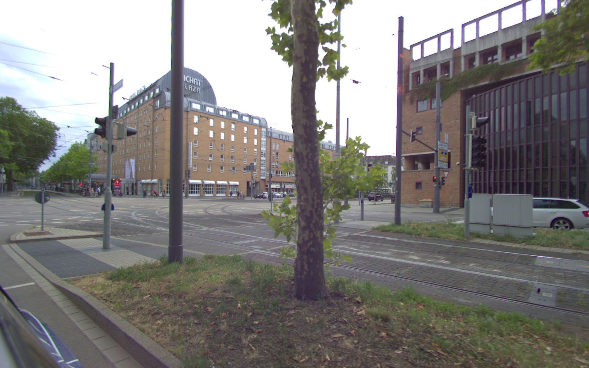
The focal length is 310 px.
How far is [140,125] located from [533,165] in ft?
264

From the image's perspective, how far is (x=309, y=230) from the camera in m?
12.4

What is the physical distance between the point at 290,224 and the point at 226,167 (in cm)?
6657

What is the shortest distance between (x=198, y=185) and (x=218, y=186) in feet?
19.4

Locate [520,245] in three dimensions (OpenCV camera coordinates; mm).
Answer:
(6933, 1828, 9203)

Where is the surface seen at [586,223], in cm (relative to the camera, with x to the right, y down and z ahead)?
(1175, 156, 1214)

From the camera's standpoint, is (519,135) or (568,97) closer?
(568,97)

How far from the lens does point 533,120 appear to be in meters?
26.3

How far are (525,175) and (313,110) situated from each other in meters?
37.7

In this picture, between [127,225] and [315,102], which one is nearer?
[315,102]

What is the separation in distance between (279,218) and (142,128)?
71.5 meters

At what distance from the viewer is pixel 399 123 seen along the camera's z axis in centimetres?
3993

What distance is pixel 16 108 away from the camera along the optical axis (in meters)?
60.7

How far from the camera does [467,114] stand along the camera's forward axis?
10706 mm

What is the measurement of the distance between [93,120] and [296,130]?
6.91m

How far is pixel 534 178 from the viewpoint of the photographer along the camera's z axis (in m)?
26.2

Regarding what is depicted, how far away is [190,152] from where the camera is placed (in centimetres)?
6997

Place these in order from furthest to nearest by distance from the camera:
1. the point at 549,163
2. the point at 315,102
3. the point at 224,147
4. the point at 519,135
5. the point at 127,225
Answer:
1. the point at 224,147
2. the point at 519,135
3. the point at 549,163
4. the point at 127,225
5. the point at 315,102

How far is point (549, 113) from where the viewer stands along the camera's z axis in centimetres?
2528

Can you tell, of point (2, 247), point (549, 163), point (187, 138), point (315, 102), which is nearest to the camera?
point (315, 102)

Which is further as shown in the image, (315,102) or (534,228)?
(534,228)

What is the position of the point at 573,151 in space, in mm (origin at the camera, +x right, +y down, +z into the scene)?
(22385, -2373, 24170)

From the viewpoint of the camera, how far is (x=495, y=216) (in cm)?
1093
